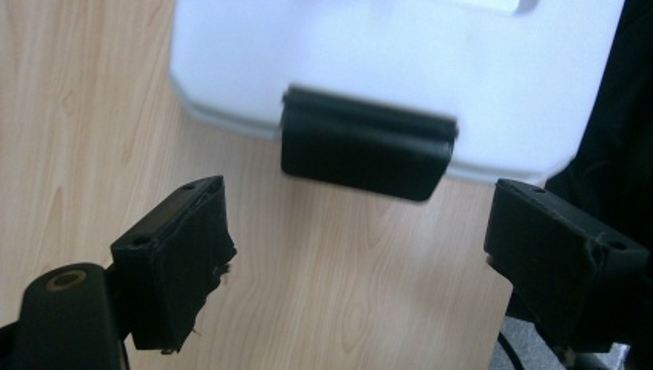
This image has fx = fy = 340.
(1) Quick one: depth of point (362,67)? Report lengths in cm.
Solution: Roughly 13.2cm from the viewpoint.
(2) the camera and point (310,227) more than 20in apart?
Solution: no
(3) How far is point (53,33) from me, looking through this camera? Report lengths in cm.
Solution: That's 28.1cm.
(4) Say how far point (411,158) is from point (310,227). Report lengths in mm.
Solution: About 168mm apart.
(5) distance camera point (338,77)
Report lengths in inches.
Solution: The camera is 5.2in from point (338,77).
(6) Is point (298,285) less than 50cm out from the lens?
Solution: yes
